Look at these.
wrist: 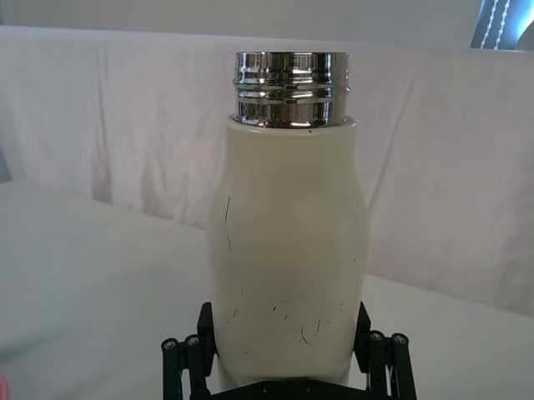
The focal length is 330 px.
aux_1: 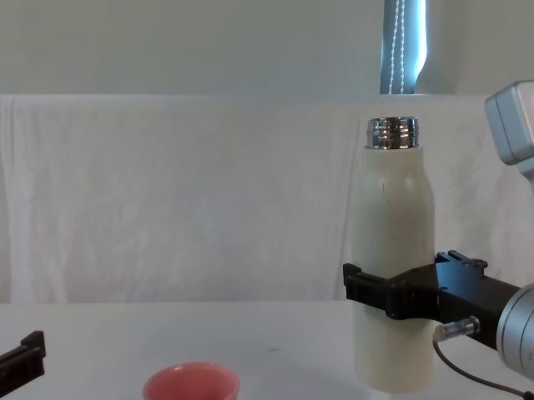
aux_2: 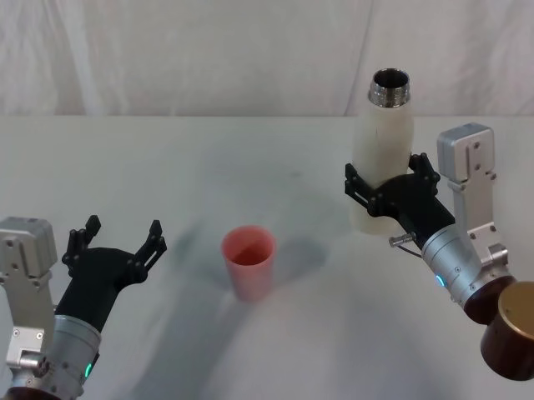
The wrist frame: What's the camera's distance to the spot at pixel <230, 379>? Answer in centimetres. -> 14.9
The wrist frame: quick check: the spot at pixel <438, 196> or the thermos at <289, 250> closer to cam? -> thermos at <289, 250>
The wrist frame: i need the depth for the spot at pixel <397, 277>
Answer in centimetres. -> 52.1
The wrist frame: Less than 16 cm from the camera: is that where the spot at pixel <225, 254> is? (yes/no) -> yes
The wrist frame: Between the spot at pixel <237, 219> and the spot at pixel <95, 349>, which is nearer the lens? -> spot at pixel <237, 219>
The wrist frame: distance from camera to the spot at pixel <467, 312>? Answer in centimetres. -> 41.3
